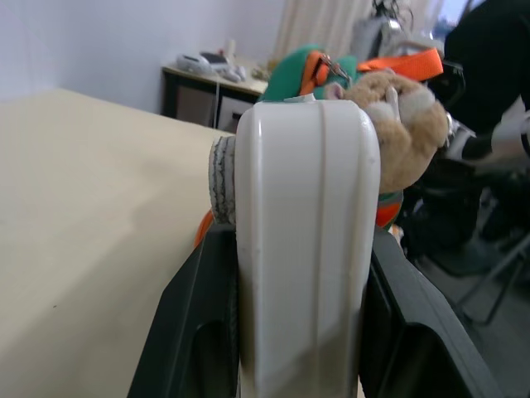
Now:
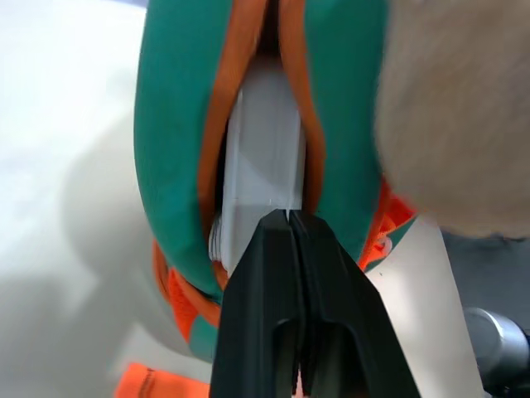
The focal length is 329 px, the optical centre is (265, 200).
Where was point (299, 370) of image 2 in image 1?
on the gripper
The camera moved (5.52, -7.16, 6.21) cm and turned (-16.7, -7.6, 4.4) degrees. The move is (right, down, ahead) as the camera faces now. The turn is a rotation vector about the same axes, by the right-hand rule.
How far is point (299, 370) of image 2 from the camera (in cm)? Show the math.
In image 1: it moves with the camera, so can't triangulate
Estimated depth ≈ 6.6 cm
